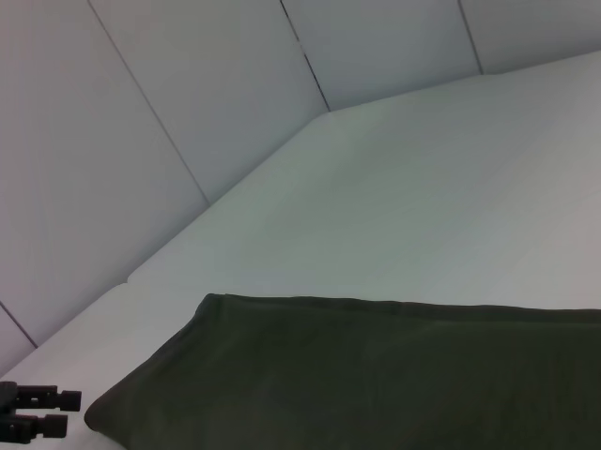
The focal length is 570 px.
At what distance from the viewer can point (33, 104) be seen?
0.871 m

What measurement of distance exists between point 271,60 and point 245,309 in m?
0.673

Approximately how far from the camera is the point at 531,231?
0.532 meters

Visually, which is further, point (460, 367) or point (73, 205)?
point (73, 205)

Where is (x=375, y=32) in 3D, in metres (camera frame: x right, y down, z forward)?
(0.129, -0.364, 1.071)

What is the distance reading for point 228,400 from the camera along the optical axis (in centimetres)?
51.6

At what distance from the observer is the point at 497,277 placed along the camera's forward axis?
1.629ft

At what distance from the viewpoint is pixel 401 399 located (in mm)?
423

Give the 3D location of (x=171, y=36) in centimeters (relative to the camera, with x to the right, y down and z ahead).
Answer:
(-23.8, -33.8, 101.5)

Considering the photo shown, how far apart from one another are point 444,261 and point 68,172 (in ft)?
2.089

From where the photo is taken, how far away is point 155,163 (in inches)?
39.87

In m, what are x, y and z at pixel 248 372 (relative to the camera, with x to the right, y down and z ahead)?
(-0.055, 0.139, 0.543)

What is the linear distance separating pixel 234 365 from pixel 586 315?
1.051 ft

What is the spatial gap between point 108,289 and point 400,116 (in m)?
0.586

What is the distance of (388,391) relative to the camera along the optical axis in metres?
0.437

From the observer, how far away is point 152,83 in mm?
998

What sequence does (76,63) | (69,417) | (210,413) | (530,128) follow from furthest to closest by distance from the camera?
1. (76,63)
2. (530,128)
3. (69,417)
4. (210,413)

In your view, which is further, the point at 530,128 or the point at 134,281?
the point at 134,281

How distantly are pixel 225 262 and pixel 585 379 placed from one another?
21.01 inches

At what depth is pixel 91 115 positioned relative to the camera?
3.053ft

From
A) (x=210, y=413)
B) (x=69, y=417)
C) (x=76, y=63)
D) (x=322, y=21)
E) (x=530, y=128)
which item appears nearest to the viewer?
(x=210, y=413)

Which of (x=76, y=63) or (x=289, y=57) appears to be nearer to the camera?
(x=76, y=63)

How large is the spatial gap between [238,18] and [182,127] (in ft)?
0.823
